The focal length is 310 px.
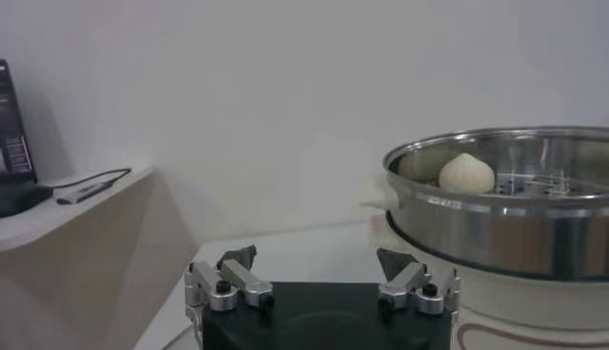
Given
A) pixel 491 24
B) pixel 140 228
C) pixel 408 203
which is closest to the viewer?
pixel 408 203

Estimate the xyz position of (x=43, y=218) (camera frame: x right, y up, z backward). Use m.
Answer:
(-0.373, -0.054, -0.444)

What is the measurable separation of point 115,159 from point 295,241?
1.434 feet

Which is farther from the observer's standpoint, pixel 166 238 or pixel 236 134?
pixel 166 238

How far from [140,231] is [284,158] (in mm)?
385

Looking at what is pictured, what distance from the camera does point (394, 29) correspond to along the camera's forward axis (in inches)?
23.77

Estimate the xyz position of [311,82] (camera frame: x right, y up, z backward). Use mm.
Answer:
(14, 198, -635)

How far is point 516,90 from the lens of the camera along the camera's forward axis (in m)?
0.625

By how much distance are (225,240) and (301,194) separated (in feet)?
0.686

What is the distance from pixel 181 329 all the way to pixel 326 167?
1.316 feet

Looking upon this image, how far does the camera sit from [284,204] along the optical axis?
699 millimetres

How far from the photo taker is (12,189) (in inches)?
19.93

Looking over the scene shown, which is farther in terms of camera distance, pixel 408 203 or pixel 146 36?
pixel 146 36

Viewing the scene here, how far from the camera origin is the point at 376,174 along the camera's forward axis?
26.54 inches

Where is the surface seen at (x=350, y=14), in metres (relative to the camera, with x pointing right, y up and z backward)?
(0.089, 0.318, -0.601)

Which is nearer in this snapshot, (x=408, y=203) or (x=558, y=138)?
(x=408, y=203)

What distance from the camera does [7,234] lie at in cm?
40.5

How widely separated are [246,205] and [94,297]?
46.5 centimetres

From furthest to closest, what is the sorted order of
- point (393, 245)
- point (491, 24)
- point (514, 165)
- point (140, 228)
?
point (140, 228) > point (491, 24) > point (514, 165) > point (393, 245)

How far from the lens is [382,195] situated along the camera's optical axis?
0.362m

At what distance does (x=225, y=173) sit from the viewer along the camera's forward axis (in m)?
0.689

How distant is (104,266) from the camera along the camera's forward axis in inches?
29.74

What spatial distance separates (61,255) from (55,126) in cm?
31.2
